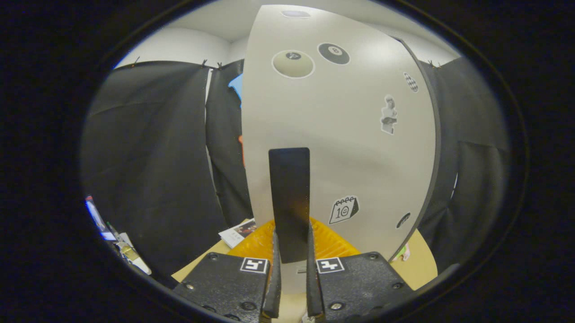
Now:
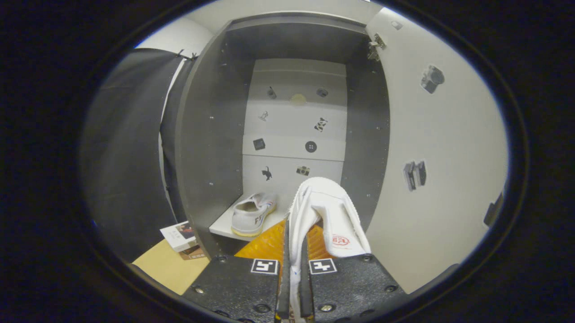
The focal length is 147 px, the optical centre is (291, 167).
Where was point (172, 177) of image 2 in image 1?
[224, 178]
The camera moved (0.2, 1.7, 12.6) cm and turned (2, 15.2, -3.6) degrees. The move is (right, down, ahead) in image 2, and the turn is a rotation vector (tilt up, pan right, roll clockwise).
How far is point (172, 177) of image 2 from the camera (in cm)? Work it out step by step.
Match in image 1: (224, 178)
Lens distortion: too large to triangulate
Depth by eye ≈ 69.1 cm
